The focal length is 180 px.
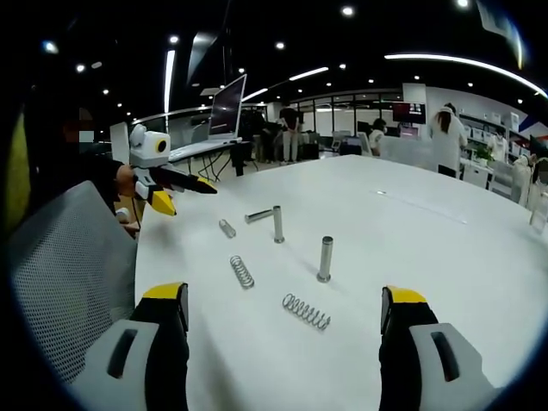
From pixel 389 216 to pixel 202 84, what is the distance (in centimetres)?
545.5

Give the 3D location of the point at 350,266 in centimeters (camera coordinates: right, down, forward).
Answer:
(9.9, 8.0, 21.4)

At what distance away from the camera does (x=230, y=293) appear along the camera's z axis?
0.191m

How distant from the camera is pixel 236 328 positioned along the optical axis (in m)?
0.146

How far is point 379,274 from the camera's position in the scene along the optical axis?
190mm

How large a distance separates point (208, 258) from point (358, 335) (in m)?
0.221

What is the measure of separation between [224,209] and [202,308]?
0.901 ft

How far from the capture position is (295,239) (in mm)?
287

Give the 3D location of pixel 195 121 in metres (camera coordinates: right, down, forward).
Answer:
(-2.417, -2.544, 4.782)

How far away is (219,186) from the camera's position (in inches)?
23.88

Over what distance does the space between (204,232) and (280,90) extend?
6.158 m

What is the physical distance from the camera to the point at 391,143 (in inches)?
40.09

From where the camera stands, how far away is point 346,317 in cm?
14.6

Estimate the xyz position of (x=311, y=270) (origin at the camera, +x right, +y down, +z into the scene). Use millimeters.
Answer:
(47, 83, 216)

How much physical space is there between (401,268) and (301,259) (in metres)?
0.143

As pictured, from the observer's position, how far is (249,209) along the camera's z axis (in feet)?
1.339

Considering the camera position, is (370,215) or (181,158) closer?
(370,215)

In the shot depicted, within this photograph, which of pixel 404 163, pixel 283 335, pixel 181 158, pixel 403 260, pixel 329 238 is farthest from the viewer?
pixel 404 163

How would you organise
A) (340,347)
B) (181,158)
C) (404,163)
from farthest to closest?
1. (404,163)
2. (181,158)
3. (340,347)

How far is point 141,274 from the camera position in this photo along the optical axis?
0.703 ft

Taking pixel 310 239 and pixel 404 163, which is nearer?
pixel 310 239

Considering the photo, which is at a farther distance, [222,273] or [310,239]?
[310,239]

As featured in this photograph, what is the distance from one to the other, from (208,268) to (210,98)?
5850 millimetres
